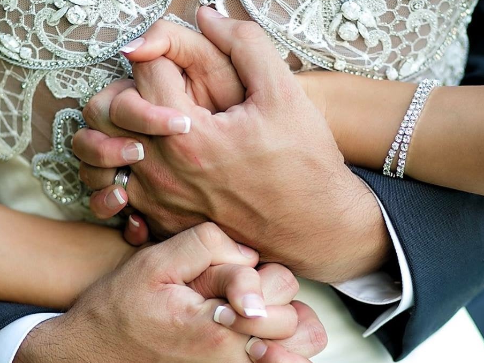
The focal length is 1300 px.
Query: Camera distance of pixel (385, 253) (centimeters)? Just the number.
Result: 68
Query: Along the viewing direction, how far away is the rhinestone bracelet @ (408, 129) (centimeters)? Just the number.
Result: 66
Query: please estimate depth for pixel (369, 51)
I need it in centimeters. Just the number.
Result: 67
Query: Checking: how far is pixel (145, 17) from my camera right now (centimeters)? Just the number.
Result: 65
